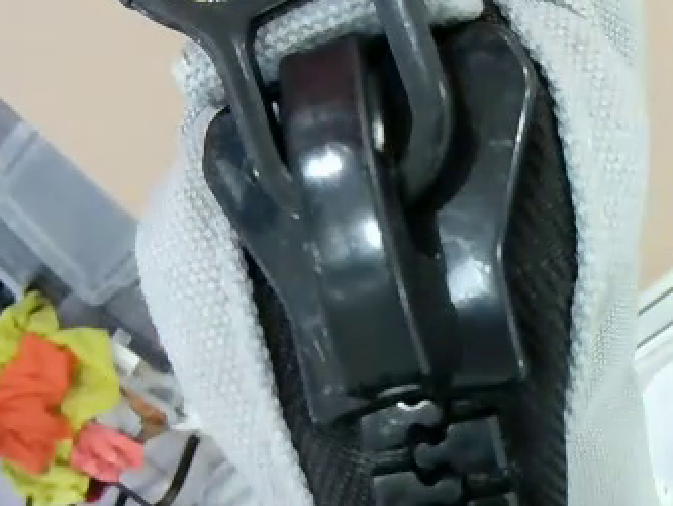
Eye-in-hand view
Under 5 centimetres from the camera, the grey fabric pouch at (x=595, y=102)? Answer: No.
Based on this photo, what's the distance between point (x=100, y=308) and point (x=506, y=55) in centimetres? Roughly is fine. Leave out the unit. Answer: 168
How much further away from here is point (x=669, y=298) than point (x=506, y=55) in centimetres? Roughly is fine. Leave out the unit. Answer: 52
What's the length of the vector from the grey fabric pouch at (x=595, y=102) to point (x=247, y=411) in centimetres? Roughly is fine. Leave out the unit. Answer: 5
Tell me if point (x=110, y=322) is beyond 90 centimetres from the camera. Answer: Yes.
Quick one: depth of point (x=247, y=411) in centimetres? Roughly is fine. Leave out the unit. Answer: 8
